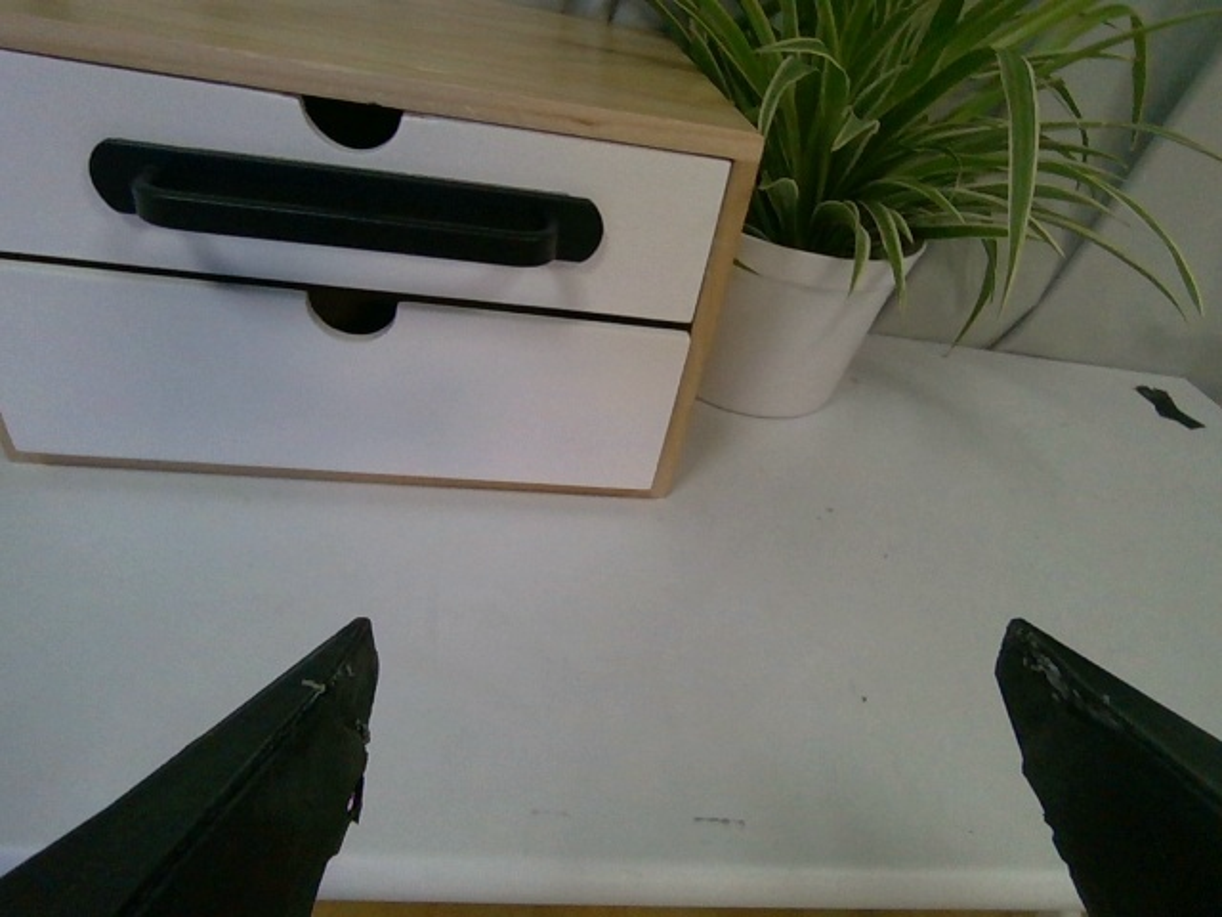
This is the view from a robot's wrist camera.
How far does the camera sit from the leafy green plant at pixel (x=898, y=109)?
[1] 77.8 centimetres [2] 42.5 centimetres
[2] 42.5 centimetres
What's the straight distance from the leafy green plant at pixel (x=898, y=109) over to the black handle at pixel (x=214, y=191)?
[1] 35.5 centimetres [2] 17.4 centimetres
[1] 35.5 centimetres
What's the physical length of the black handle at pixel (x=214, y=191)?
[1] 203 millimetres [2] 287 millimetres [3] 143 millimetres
[1] 203 millimetres
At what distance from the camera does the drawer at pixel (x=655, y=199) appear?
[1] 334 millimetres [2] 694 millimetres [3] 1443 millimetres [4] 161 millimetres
[1] 334 millimetres
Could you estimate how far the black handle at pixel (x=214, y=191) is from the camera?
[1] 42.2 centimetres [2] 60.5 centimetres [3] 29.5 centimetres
[3] 29.5 centimetres
